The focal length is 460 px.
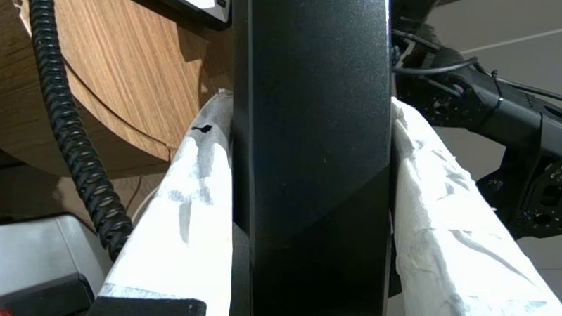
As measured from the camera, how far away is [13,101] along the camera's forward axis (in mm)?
348

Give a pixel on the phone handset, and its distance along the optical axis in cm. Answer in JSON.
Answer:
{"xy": [311, 83], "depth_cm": 9.4}

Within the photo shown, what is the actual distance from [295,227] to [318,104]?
1.02 inches

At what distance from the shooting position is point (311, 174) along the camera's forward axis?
9.6 centimetres

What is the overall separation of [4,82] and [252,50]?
322 mm

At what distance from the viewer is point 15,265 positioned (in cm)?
60.5

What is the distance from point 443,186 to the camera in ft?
0.269

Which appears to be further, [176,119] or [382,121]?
[176,119]

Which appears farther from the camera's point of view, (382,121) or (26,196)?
(26,196)

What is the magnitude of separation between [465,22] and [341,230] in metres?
0.996

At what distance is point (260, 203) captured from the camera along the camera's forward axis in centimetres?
9.5

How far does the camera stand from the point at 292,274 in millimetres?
98

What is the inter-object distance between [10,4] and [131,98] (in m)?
0.112

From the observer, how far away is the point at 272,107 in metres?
0.094

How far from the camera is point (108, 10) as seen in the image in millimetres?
366

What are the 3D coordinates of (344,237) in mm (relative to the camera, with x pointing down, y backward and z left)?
(17, -98, -13)

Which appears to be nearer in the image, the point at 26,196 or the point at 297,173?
the point at 297,173

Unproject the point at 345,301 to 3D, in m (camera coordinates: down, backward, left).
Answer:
(0.030, -0.100, -0.013)
